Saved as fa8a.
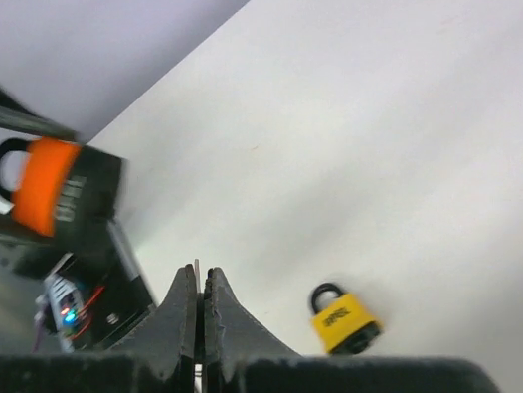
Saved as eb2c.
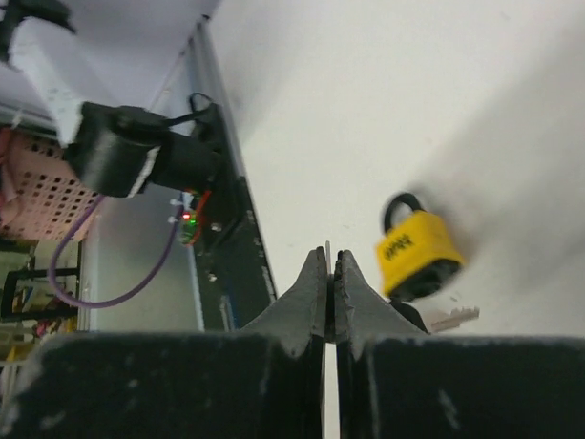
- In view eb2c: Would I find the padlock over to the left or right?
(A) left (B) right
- B
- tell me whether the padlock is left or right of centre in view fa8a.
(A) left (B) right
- B
